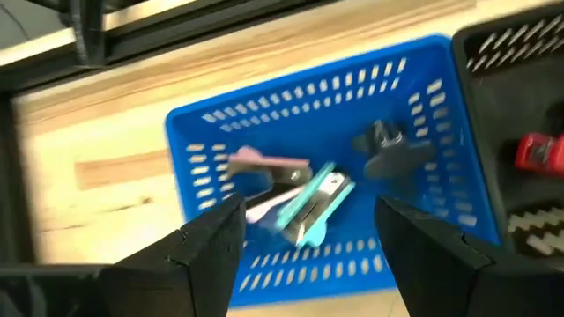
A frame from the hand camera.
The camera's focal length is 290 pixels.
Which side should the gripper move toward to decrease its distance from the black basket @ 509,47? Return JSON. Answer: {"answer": "right"}
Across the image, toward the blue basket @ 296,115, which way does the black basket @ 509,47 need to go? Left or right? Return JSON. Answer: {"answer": "left"}
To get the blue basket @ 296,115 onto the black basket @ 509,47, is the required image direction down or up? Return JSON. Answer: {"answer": "up"}
